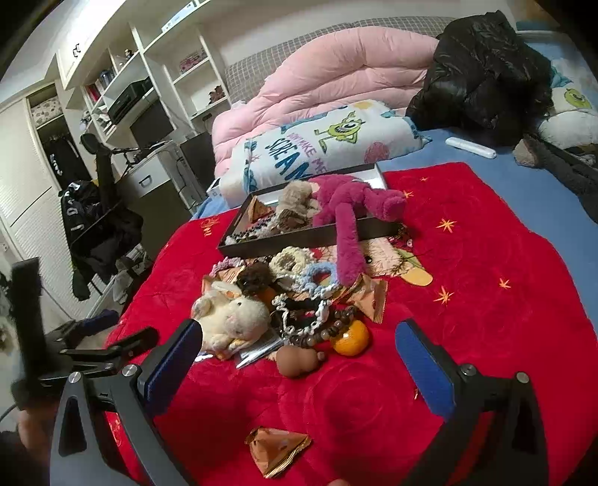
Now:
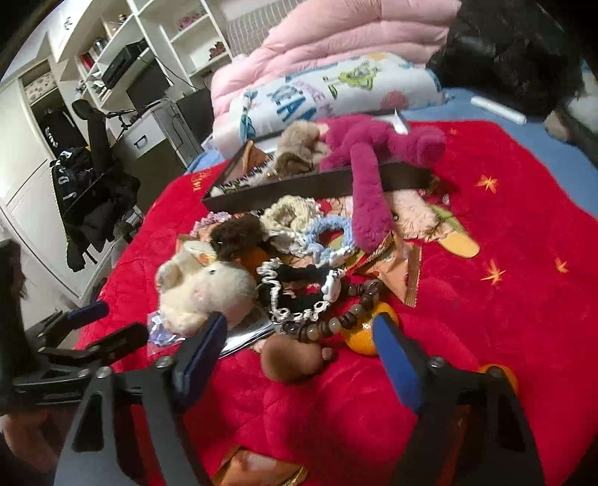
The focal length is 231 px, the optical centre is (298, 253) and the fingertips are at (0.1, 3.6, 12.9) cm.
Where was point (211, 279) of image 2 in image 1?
[239, 308]
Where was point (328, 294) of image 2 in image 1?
[320, 316]
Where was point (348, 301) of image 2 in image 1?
[334, 321]
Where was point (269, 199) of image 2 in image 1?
[273, 247]
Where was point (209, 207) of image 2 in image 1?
[224, 253]
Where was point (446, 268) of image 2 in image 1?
[405, 295]
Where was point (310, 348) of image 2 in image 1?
[309, 352]
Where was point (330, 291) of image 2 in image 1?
[321, 314]
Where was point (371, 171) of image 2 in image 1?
[350, 228]
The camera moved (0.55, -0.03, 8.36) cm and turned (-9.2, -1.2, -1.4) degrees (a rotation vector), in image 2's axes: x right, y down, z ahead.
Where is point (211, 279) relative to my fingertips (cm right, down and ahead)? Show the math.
In image 1: (239, 308)
Lens distortion: small
Without the rotation = (239, 308) rotated by (9.2, 1.2, 1.4) degrees = (245, 268)
Parallax in x = 245 - 211 = 34 px
Pixels from centre = 245 - 298 = -53 px
Depth = (focal length * move right - pixels from centre * move ahead) / parallax = (231 * 0.55 - (-53) * 8.36) / 34 = (127.05 - (-443.08)) / 34 = 570.13 / 34 = 16.8 cm
Right of the camera ~ -6.7 cm
Down from the camera ~ 1.9 cm
From the fingertips = (right, down, depth) - fingertips = (-6.7, 1.9, 16.8) - (0.1, 3.6, 12.9) = (-6.8, -1.7, 3.9) cm
Would closing now pinch that exact spot? no
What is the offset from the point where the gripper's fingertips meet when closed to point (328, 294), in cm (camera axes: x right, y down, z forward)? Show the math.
In image 1: (320, 316)
Lens distortion: too large to triangulate
Estimated depth ~ 16.6 cm
Right of the camera = (x - centre x) * depth / focal length = (328 - 298) * 16.6 / 231 = 2.2 cm
Down from the camera = (y - centre y) * depth / focal length = (294 - 253) * 16.6 / 231 = 2.9 cm
From the fingertips = (right, down, depth) - fingertips = (2.2, 2.9, 16.6) - (0.1, 3.6, 12.9) = (2.1, -0.7, 3.7) cm
Would closing now pinch that exact spot? no
